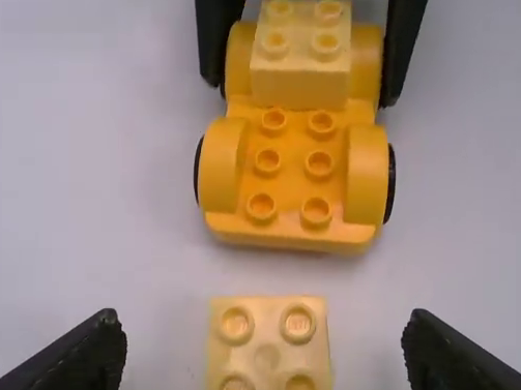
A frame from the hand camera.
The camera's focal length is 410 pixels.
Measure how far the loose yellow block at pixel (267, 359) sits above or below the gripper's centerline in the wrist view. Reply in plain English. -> Jog 0.012 meters down.
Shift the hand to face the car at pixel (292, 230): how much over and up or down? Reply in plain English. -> It needs 0.009 meters to the right and 0.008 meters up.
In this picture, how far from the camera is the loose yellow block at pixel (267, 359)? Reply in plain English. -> 0.102 meters, roughly.
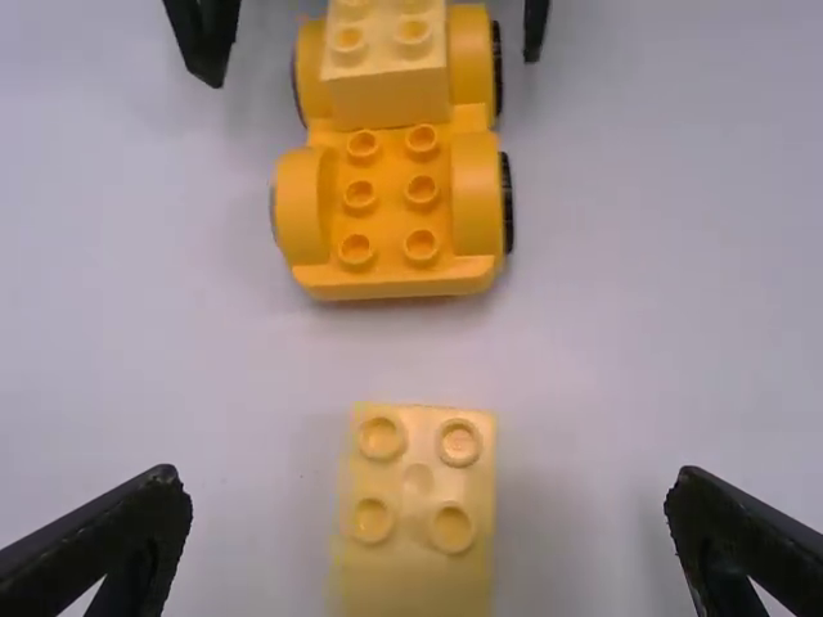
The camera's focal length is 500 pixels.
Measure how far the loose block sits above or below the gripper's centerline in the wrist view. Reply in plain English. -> Jog 0.008 meters down.
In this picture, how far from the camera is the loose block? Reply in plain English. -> 0.101 meters, roughly.
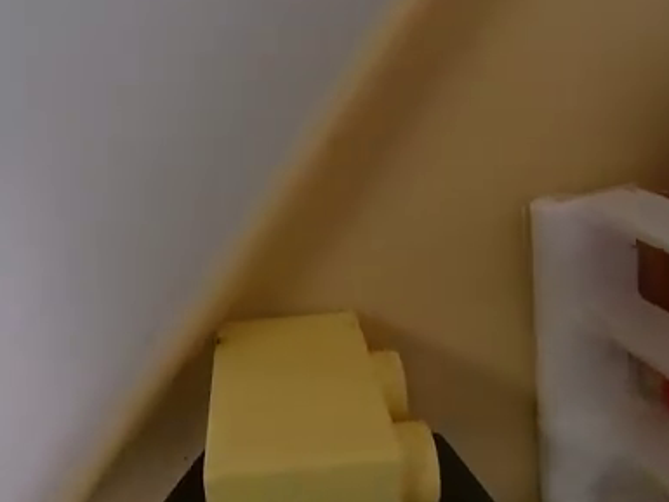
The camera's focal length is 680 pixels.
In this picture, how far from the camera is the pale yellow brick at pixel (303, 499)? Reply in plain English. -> 0.064 meters, roughly.
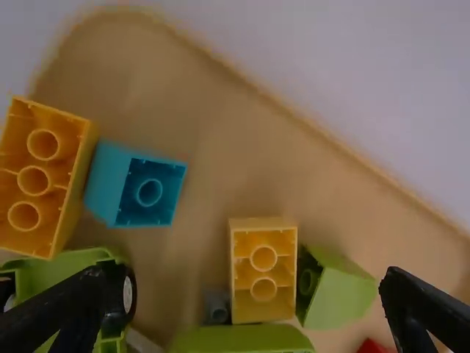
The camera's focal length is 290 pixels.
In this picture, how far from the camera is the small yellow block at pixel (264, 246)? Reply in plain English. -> 0.138 meters, roughly.
